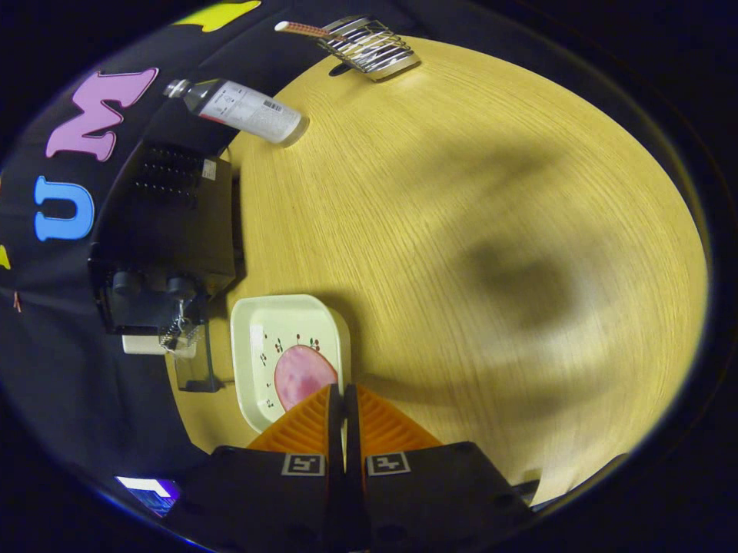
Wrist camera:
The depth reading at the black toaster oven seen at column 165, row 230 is 20.0 centimetres.
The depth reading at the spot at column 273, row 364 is 20.6 centimetres.
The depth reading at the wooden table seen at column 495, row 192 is 13.5 centimetres.
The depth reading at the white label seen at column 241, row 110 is 18.2 centimetres.
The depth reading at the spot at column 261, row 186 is 27.9 centimetres.
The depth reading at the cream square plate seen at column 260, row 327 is 22.3 centimetres.
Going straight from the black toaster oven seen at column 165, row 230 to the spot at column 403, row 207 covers 24.1 centimetres.
